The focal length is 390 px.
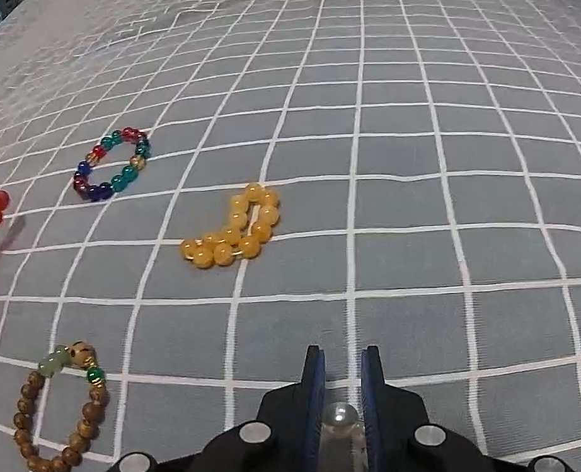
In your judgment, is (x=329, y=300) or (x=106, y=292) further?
(x=106, y=292)

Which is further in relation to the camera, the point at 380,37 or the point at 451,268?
the point at 380,37

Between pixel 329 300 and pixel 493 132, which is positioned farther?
pixel 493 132

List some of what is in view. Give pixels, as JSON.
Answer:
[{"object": "pale pearl-like bead", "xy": [341, 416]}]

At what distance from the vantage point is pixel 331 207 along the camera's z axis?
0.636 feet

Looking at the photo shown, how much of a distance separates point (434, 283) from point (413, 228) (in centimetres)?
3.2

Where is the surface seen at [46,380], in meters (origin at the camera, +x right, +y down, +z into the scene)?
(-0.124, 0.067, 0.155)

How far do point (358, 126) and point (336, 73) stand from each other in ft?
0.275

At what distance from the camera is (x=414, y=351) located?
5.56 inches

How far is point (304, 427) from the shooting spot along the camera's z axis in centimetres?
7.5

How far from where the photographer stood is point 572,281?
0.476 feet

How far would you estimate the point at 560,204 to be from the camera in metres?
0.173

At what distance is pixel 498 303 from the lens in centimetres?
14.7

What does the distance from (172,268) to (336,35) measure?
0.958ft

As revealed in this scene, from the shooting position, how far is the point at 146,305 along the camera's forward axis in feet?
0.567

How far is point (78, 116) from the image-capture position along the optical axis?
1.068ft

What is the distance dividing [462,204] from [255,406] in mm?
137

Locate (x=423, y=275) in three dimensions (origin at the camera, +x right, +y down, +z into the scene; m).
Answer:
(0.057, 0.017, 0.161)
